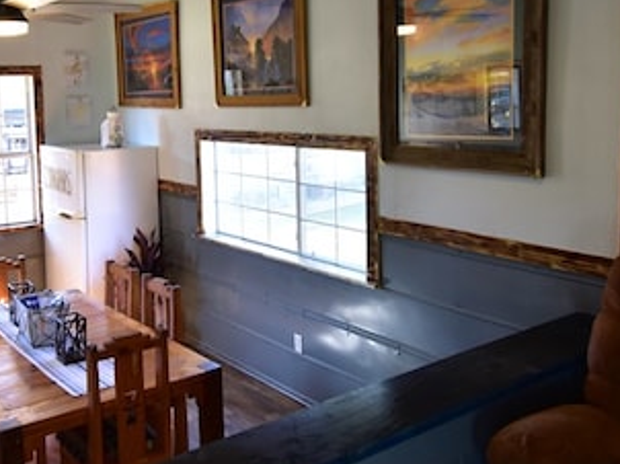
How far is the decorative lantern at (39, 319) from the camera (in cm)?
328.0
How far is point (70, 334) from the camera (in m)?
3.07
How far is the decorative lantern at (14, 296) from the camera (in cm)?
361.1
